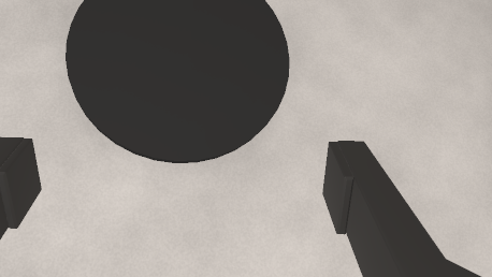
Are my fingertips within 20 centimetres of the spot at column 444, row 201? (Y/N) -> Y
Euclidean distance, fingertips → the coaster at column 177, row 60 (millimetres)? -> 67 millimetres
